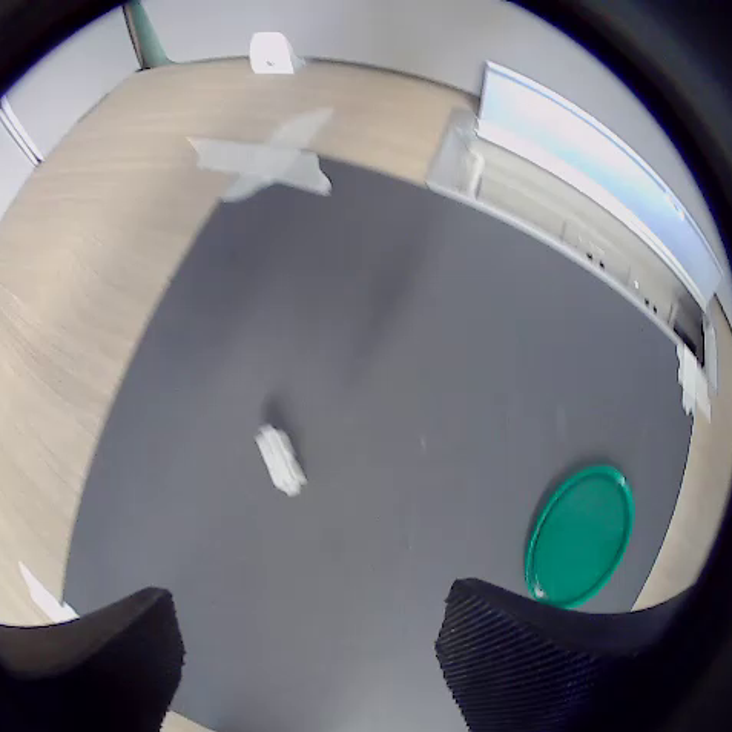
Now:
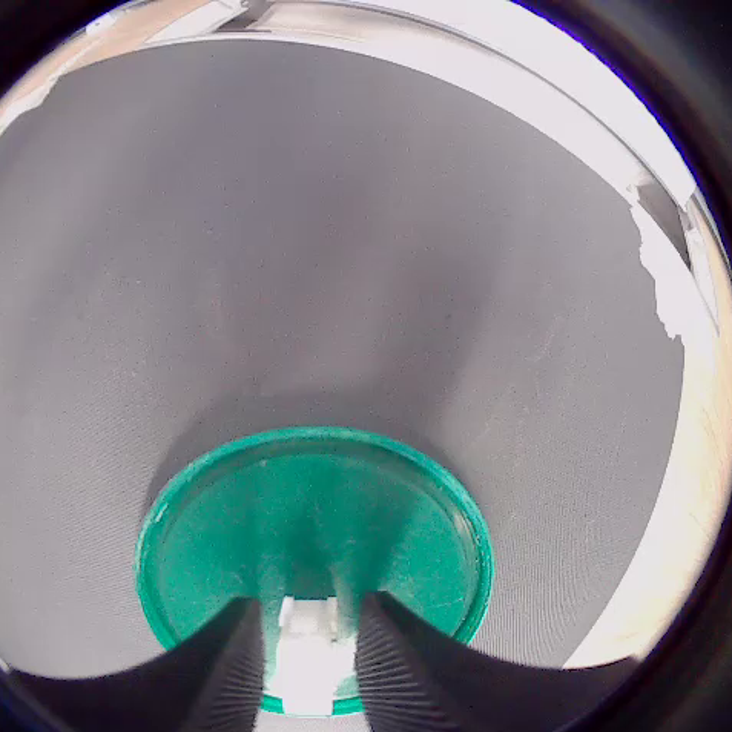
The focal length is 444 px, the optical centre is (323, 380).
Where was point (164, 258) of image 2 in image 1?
[542, 400]
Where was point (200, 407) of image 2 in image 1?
[559, 464]
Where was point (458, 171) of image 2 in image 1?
[624, 355]
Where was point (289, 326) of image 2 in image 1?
[585, 430]
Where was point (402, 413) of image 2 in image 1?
[612, 458]
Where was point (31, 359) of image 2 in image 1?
[470, 448]
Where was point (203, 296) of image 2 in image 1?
[559, 419]
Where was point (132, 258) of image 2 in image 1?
[527, 398]
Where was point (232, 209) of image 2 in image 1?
[563, 378]
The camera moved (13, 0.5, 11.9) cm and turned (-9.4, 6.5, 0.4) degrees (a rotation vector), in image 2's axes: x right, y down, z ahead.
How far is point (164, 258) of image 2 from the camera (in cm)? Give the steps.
Same point in image 1: (542, 400)
Lens distortion: too large to triangulate
Depth ≈ 9.4 cm
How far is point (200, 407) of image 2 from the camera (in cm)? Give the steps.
Same point in image 1: (559, 464)
Lens distortion: too large to triangulate
Depth ≈ 9.2 cm
